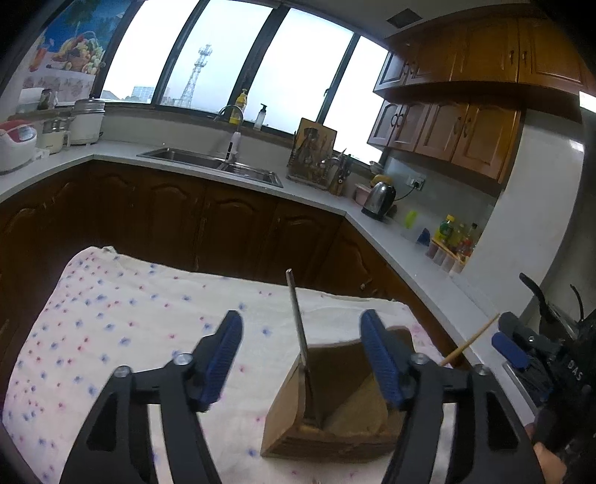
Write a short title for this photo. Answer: Robot gripper in a kitchen
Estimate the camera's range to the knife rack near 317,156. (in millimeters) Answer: 1382
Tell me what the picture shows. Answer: A gripper with blue pads is held over a spotted white cloth with a brown open container on it, in a kitchen with wooden cabinets, a sink and wide windows.
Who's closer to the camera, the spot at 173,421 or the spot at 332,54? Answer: spot at 173,421
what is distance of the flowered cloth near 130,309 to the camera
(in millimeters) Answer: 235
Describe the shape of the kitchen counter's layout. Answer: Curved, wrapping around the room
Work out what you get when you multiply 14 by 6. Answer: Multiplying 14 by 6 gives 84.
